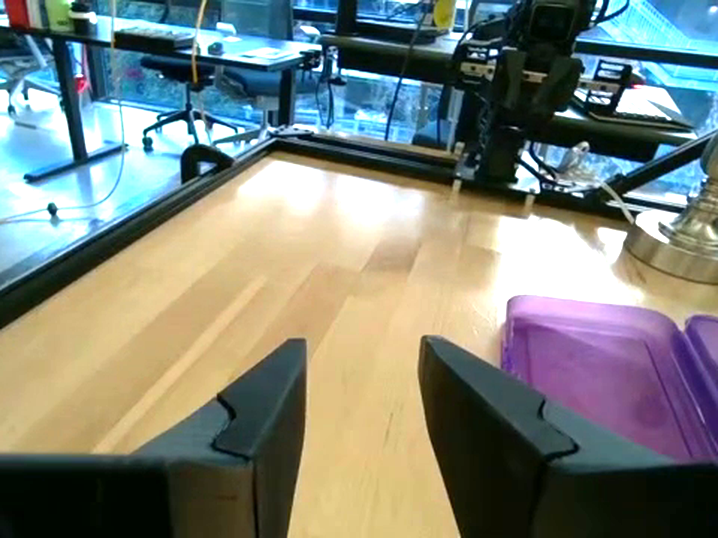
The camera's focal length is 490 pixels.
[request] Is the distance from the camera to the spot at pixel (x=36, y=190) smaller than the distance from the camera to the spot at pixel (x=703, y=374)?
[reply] No.
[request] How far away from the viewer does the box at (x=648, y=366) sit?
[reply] ~17.0 inches.
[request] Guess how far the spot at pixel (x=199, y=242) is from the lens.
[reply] ~20.5 inches.
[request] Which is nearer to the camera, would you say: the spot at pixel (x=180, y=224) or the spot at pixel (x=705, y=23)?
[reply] The spot at pixel (x=180, y=224).
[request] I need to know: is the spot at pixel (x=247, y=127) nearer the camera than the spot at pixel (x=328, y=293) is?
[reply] No.
